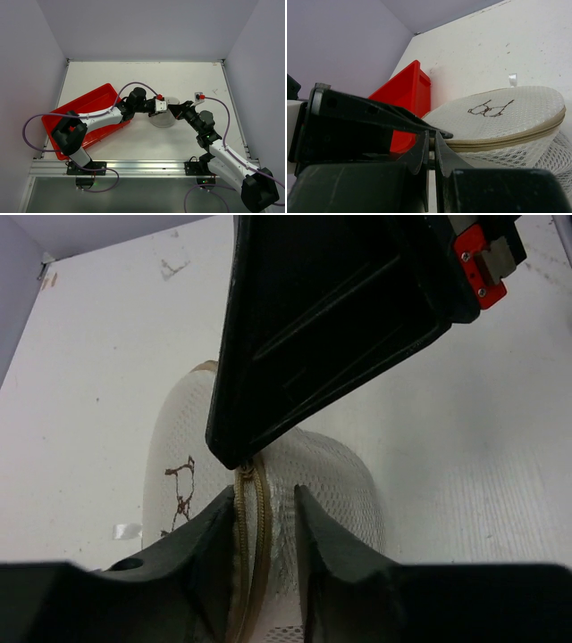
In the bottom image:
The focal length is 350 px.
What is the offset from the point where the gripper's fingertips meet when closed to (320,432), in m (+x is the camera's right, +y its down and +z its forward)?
(0.035, -0.023, 0.175)

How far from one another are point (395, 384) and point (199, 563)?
28.2 cm

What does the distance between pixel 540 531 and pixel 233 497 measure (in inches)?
9.34

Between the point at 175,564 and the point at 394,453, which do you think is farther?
the point at 394,453

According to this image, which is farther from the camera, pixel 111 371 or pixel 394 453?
pixel 111 371

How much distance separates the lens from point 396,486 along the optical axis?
28.6cm

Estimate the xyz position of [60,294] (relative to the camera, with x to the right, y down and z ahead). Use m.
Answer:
(-0.365, -0.216, 0.543)

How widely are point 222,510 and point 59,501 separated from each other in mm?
366

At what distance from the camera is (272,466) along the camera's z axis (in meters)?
0.135

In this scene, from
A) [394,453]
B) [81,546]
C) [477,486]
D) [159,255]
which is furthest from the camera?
[159,255]

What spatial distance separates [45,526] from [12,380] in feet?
0.823

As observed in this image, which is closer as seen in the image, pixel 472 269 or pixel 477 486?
pixel 472 269

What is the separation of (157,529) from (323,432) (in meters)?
0.166

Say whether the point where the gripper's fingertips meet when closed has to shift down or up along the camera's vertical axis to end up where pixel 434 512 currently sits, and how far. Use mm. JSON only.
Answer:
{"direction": "down", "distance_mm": 38}

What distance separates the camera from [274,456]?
0.140 meters

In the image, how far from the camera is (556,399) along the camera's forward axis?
274 mm

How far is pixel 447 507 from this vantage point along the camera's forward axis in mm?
269

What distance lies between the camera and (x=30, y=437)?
437 mm

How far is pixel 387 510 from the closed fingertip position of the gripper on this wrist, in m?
0.162

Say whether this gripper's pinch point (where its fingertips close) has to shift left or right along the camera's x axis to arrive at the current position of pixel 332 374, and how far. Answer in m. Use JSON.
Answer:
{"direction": "right", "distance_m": 0.021}

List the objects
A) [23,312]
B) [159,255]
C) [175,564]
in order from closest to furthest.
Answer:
[175,564]
[159,255]
[23,312]

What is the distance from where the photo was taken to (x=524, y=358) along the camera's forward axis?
294mm

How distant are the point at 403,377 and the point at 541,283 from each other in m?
0.152

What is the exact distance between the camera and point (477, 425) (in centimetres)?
28.5

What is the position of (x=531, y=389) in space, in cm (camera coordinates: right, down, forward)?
(19.7, -3.5, 28.3)

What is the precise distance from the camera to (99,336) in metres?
0.475

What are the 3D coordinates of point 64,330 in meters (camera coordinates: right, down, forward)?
(-0.333, -0.149, 0.504)
